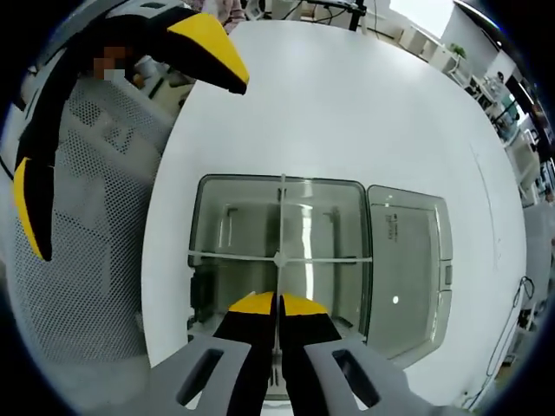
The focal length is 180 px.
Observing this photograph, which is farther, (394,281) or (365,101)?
(365,101)

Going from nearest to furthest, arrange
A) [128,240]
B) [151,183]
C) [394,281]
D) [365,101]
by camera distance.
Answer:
[394,281] → [128,240] → [151,183] → [365,101]

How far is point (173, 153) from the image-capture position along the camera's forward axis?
0.582ft

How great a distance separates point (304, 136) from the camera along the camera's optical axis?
185 mm

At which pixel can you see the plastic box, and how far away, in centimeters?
(195,261), 10.3 centimeters

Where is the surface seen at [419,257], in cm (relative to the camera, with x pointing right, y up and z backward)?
(12.7, -4.1, -12.5)

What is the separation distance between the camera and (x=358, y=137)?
188 millimetres

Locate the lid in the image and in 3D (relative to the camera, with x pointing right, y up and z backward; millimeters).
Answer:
(408, 252), at (112, -35, -126)

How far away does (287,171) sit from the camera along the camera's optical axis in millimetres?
172

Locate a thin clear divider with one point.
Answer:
(281, 217)

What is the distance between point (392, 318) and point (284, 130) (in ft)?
0.69

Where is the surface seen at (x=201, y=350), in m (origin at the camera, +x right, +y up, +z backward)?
(-0.027, -0.049, -0.047)

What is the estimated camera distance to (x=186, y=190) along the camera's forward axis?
165 mm

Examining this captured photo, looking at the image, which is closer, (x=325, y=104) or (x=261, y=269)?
(x=261, y=269)

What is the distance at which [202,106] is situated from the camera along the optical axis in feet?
0.65

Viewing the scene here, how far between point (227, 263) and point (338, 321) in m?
0.11

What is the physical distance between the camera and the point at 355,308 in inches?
4.52

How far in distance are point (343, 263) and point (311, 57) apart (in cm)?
34.3

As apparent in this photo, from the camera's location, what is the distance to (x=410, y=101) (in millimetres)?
226

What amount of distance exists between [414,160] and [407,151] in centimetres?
1.6
